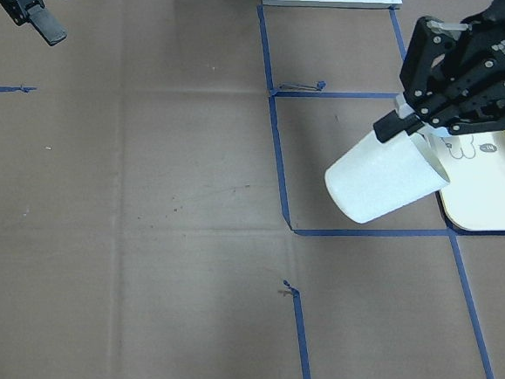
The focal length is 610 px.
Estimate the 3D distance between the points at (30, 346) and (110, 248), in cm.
16.2
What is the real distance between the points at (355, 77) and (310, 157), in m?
0.17
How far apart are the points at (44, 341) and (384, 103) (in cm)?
63.5
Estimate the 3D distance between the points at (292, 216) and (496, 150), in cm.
35.3
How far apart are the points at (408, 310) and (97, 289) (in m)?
0.42
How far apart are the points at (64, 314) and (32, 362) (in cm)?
7.0
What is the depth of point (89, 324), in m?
0.79
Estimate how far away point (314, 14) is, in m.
1.08
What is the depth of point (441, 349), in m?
0.80
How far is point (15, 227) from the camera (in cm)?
85.2
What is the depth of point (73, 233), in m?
0.85
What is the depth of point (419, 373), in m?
0.78
